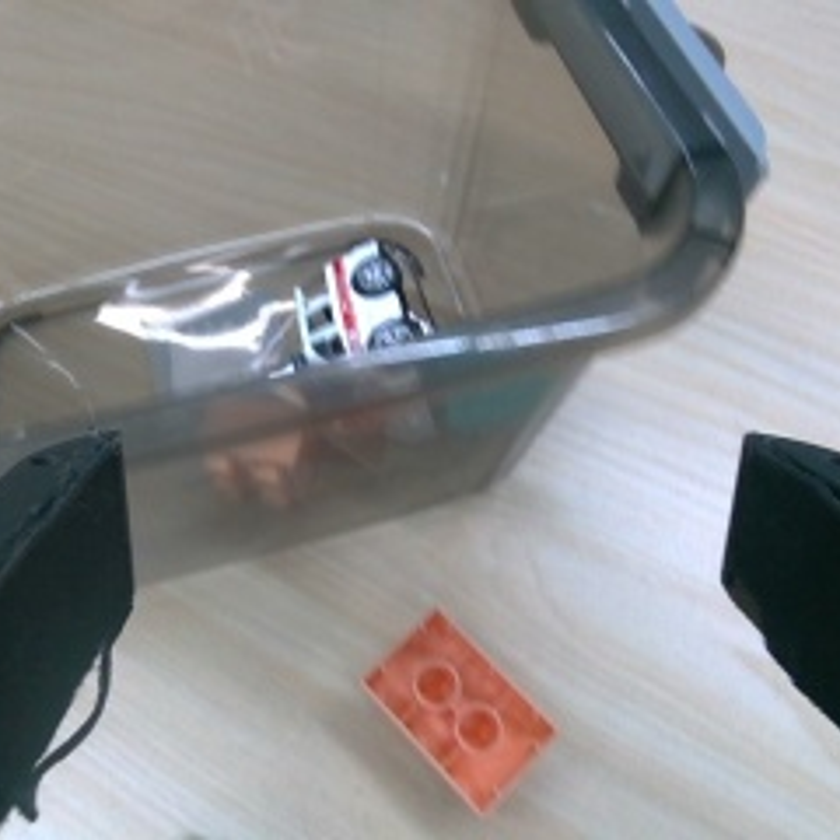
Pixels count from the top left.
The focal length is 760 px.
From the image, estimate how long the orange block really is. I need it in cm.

4.6 centimetres

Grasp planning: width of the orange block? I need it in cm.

3.1 centimetres

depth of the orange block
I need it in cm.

21.0 centimetres

